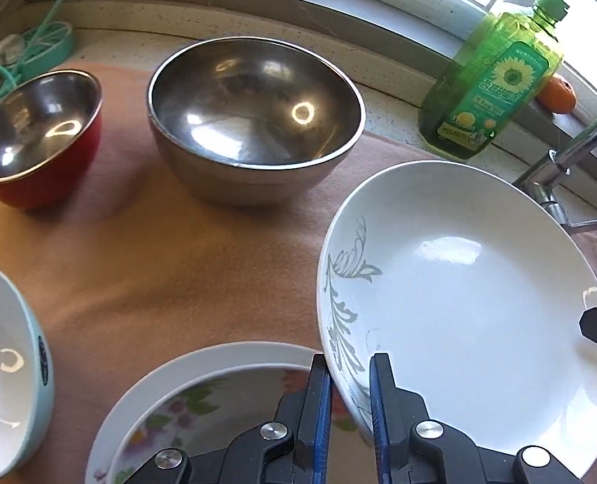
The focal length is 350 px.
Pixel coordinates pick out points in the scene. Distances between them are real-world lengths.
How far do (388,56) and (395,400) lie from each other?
1.404ft

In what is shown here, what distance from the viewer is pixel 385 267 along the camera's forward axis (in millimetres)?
156

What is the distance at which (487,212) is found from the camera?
0.18 meters

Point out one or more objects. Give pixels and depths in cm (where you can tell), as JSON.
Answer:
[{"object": "floral plate", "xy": [224, 407], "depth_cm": 15.5}, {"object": "steel bowl", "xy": [255, 110], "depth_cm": 24.7}, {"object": "red bowl", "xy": [39, 138]}]

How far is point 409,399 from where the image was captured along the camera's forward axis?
0.281 feet

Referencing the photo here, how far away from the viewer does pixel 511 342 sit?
0.496 ft

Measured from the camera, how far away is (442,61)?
1.239ft

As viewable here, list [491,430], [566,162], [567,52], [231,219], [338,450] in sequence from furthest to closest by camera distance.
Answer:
[567,52] > [566,162] > [231,219] > [338,450] > [491,430]

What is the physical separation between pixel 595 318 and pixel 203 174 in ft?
0.77

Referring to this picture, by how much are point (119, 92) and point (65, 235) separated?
0.15m

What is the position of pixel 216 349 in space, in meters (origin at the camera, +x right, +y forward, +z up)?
(-0.043, 0.168, -0.054)

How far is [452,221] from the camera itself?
0.575 ft

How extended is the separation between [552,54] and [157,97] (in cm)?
35.8

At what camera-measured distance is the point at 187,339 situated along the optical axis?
0.19m

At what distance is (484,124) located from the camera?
0.34 m

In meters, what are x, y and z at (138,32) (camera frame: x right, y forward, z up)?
(-0.234, 0.381, 0.293)

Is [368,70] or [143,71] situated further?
[368,70]
